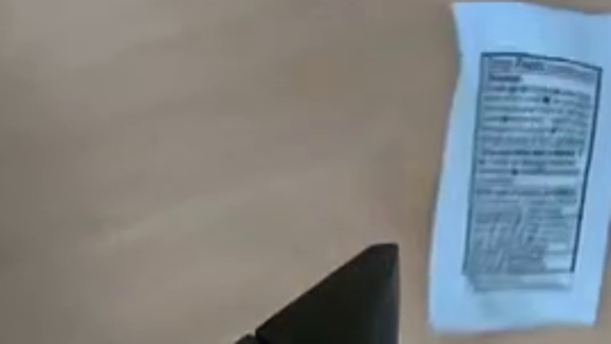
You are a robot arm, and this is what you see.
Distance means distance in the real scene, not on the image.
measured distance pixel (443, 1) to pixel (386, 92): 1.9cm.
estimated depth of pixel (386, 92): 12.9cm.
range to pixel (443, 1): 12.1cm.
estimated depth of pixel (42, 101): 14.1cm.
